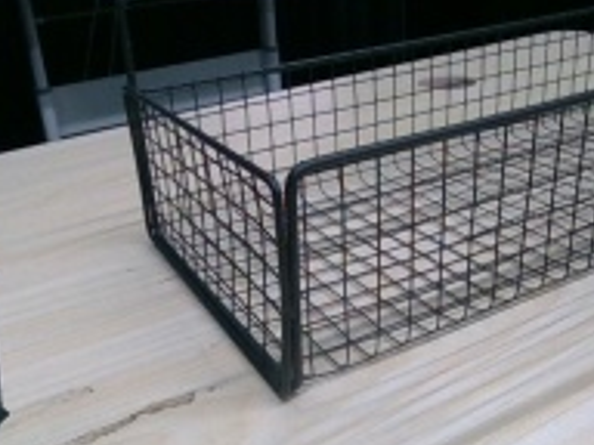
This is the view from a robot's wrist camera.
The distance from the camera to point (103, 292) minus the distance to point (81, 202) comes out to -101 mm.
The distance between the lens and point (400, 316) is 259 mm.
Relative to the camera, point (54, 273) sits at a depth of 310 mm.
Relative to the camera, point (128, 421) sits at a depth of 213 mm.
